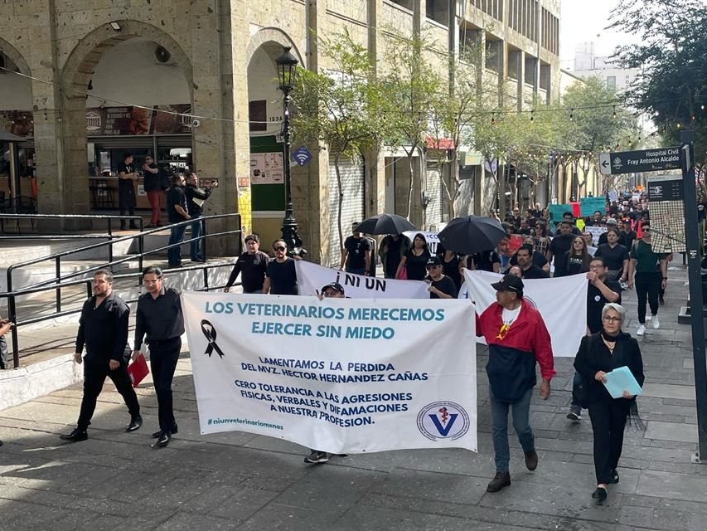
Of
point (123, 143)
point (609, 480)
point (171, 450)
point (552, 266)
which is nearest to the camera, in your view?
point (609, 480)

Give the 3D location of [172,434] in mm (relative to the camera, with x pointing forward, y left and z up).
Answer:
(8852, 1913, -1786)

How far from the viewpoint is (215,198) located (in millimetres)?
20109

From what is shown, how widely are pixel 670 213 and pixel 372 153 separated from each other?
12350 millimetres

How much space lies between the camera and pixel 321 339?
25.3ft

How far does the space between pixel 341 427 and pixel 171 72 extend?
18.7 m

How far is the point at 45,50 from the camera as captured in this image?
20.8 metres

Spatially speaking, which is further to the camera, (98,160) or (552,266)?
(98,160)

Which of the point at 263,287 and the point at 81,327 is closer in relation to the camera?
the point at 81,327

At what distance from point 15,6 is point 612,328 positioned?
1896 centimetres

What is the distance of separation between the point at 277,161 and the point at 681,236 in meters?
12.1

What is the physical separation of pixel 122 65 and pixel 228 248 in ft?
25.3

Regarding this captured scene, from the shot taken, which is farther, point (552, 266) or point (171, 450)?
point (552, 266)

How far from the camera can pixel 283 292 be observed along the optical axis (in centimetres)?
1214

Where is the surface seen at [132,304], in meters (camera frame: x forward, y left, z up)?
(14.30, 3.78, -0.67)

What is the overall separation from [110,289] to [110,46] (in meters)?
14.3

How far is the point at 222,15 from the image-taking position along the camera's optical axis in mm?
19780

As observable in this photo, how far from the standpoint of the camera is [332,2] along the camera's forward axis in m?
25.0

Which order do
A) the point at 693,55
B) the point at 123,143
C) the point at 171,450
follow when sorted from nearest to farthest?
the point at 171,450
the point at 693,55
the point at 123,143

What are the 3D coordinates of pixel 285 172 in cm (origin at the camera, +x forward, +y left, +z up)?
(1777, 145, 198)

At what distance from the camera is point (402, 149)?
1197 inches

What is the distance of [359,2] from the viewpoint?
2691 cm

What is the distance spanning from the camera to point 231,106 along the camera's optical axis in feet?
64.9
